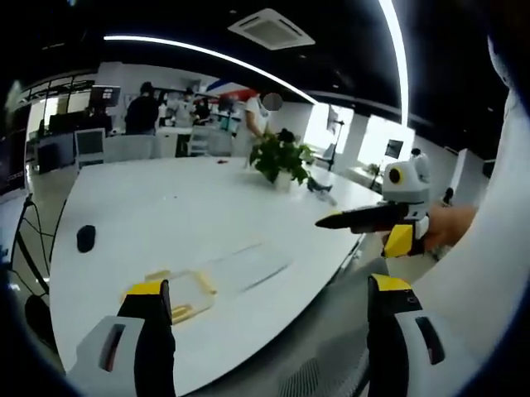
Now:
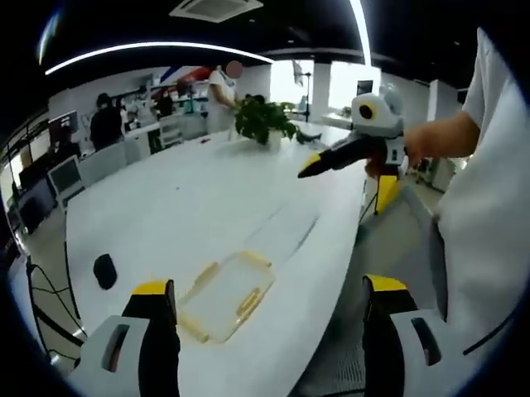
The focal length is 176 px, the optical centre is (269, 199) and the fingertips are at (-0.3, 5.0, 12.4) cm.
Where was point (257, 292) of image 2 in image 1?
[188, 309]
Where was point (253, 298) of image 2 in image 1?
[182, 311]
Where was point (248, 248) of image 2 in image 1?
[203, 271]
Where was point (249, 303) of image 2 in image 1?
[177, 313]
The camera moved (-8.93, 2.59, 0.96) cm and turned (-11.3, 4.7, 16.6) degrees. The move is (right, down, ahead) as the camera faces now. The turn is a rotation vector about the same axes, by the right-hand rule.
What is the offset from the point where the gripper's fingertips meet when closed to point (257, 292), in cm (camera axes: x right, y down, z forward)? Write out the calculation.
Match in image 1: (188, 309)
Lens distortion: too large to triangulate
Depth by eye ≈ 26.1 cm
Right of the camera ≈ -1.9 cm
Down from the camera ≈ 15.4 cm
From the fingertips = (right, down, depth) − fingertips = (-1.9, 15.4, 26.1) − (-0.3, 5.0, 12.4) = (-1.6, 10.4, 13.7) cm
If I closed now, would that point be between the fingertips? no
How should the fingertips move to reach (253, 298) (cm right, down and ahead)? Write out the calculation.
Match in image 1: (182, 311)
Lens distortion: too large to triangulate
Depth by eye ≈ 25.1 cm
Right of the camera ≈ -2.5 cm
Down from the camera ≈ 16.0 cm
From the fingertips = (right, down, depth) − fingertips = (-2.5, 16.0, 25.1) − (-0.3, 5.0, 12.4) = (-2.2, 11.0, 12.7) cm
If I closed now, would that point be between the fingertips? no
